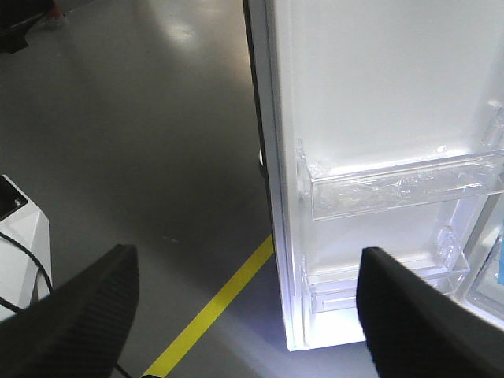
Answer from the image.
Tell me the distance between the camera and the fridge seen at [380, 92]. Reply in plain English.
It's 49 centimeters away.
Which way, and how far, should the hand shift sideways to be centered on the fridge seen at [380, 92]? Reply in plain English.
From here, 17 centimeters right.
